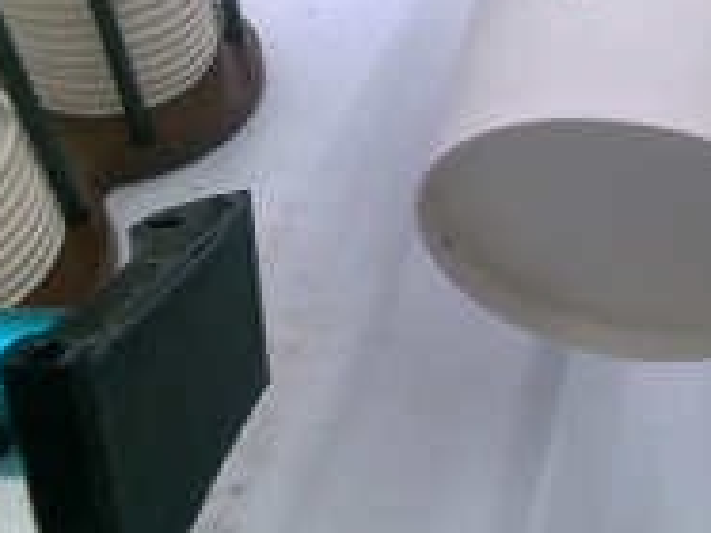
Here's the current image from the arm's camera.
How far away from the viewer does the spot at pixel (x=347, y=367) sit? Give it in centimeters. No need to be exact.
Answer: Approximately 24 centimeters.
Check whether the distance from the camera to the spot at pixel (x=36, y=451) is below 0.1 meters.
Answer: Yes
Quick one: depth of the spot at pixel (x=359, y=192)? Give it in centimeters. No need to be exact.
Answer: 29 centimeters or so.
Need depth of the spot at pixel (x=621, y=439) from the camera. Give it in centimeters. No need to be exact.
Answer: Its depth is about 22 centimeters.
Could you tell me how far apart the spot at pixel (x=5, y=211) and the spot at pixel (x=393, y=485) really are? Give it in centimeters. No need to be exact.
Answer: Best guess: 13 centimeters.
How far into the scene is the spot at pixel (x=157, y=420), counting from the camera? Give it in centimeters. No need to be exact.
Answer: I'd estimate 8 centimeters.
